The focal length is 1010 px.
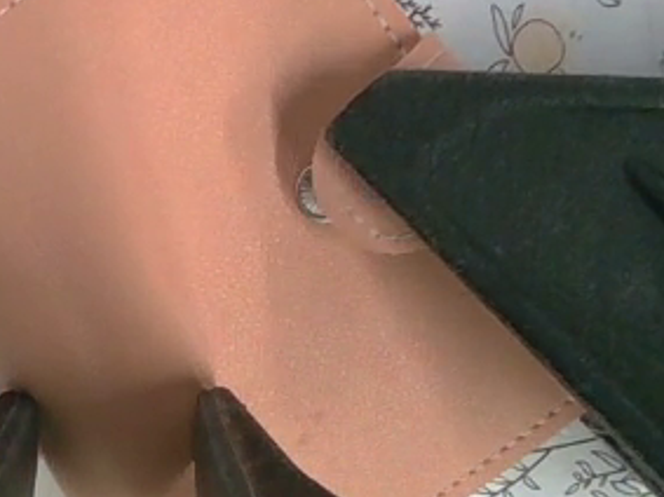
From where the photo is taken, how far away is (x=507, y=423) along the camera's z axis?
6.40 inches

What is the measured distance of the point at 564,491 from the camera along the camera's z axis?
0.630ft

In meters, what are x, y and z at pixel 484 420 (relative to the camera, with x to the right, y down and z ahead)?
(0.022, 0.027, 0.161)

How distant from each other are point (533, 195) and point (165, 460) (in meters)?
0.065

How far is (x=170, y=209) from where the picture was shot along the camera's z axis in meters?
0.142

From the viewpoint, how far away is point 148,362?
0.474 ft

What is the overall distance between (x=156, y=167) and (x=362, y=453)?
5.4 cm

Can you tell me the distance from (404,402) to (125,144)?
0.189ft

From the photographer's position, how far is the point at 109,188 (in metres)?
0.139

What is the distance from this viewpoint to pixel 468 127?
130 mm

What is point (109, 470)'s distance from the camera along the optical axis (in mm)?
147

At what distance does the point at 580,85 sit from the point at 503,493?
0.085 meters

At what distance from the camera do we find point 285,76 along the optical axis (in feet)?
0.476

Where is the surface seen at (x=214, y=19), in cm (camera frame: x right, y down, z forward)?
(-1.7, -3.2, 14.1)

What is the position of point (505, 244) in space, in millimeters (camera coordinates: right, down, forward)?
(20, 0, 129)

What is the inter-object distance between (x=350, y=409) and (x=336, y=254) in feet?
0.079

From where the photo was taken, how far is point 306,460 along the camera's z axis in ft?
0.506
